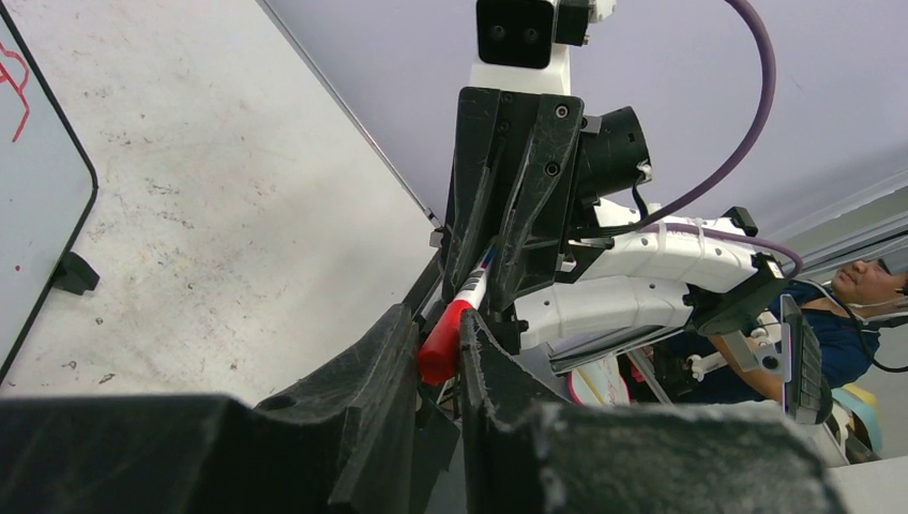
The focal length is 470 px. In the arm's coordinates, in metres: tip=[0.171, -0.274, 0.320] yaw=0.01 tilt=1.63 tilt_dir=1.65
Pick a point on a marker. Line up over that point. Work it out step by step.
Marker: at (439, 352)
Going straight down, the gripper lands at: (433, 316)
Gap right in the picture ≈ 0.000 m
Gap up in the picture ≈ -0.015 m
Picture right, in the arm's axes = (cos(yaw), sin(yaw)) = (cos(0.01), sin(0.01)) = (1.000, 0.010)
Picture up, in the arm's axes = (-sin(yaw), cos(yaw)) = (-0.010, 1.000)
Move = gap right × picture right + gap up × picture up = 0.000 × (1.000, 0.010) + (-0.015) × (-0.010, 1.000) = (0.000, -0.015) m
Target = tip + move = (0.171, -0.274) + (0.000, -0.015) = (0.171, -0.289) m
Length of the move = √(0.000² + (-0.015)²) = 0.015 m
Lined up before the move (within 0.02 m)? 0.015 < 0.02, so yes
